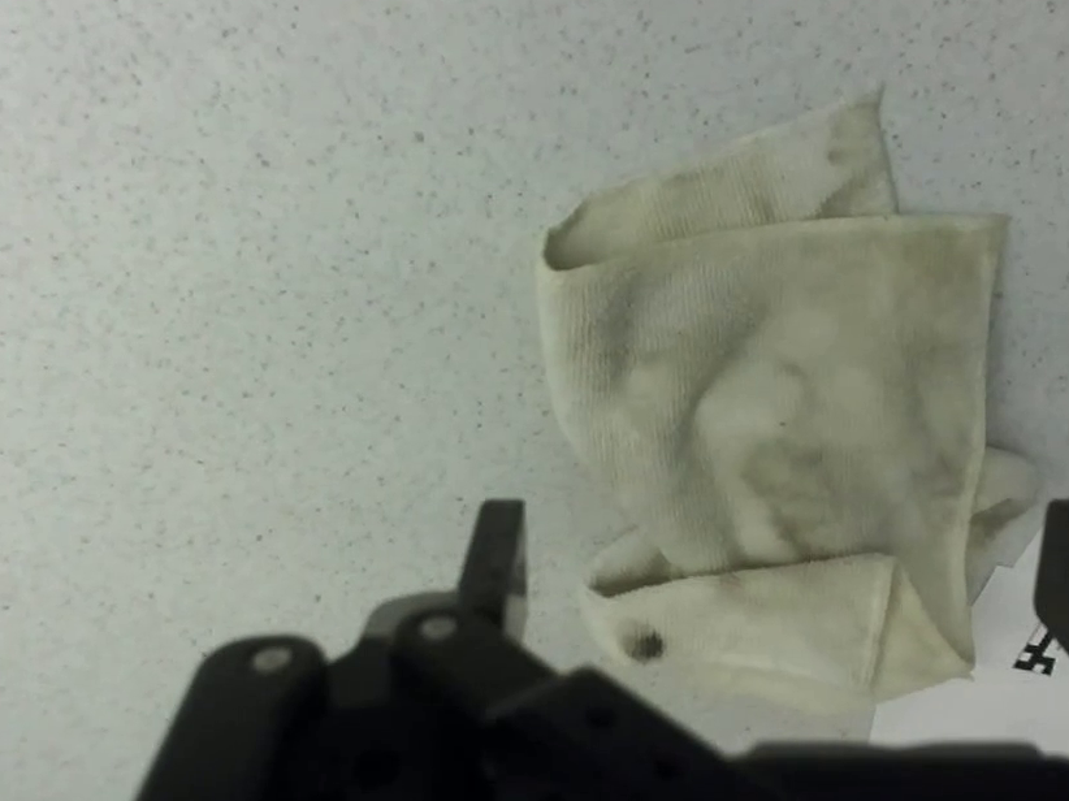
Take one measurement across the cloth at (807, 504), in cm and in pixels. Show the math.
True size ≈ 20.7 cm
Opposite edges: (751, 136), (839, 708)
Size in pixels = √((839 - 751)² + (708 - 136)²) = 579 px
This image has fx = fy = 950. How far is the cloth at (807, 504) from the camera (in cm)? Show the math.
Depth = focal length × true size / size in pixels = 950 × 20.7 / 579 = 34.0 cm
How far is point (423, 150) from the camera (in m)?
0.297
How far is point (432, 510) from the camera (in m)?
0.359
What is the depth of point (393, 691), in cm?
11.1
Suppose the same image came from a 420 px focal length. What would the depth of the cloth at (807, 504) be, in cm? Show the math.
Depth = focal length × true size / size in pixels = 420 × 20.7 / 579 = 15.0 cm
